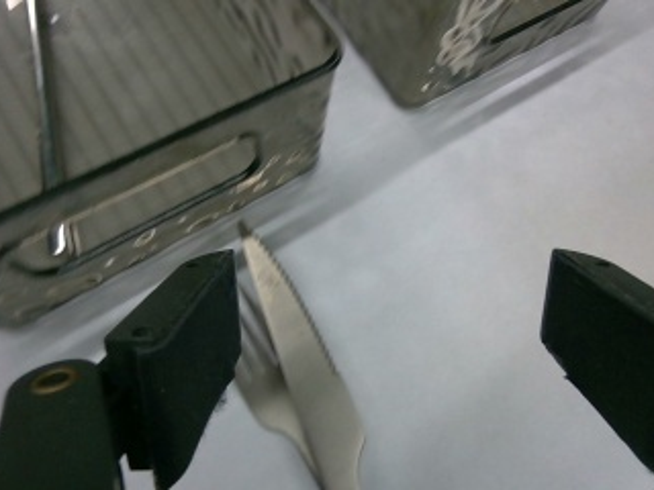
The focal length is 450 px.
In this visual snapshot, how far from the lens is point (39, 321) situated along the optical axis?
180 millimetres

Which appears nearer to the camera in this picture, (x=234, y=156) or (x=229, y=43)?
(x=234, y=156)

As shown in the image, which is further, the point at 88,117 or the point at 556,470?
the point at 88,117

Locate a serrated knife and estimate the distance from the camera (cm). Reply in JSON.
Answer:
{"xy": [297, 354], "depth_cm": 17.5}

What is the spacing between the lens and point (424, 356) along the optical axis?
188 millimetres

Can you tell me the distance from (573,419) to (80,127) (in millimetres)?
253

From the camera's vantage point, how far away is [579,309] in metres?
0.082

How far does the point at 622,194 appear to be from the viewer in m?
0.219

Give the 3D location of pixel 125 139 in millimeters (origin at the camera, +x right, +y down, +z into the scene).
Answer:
(-90, -47, 205)

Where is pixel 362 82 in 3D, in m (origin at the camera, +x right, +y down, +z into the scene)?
(0.019, -0.083, 0.225)

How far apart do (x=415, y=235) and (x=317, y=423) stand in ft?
0.301

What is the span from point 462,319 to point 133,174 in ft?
0.468

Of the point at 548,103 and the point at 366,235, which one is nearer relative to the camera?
the point at 366,235

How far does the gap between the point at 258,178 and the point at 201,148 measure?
0.045 m

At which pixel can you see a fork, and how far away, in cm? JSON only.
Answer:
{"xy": [256, 380], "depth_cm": 18.0}

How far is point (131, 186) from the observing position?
0.438ft

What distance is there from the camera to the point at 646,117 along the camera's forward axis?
235 millimetres

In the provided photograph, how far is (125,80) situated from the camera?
21.3cm

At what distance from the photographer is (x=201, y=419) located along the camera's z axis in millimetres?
79
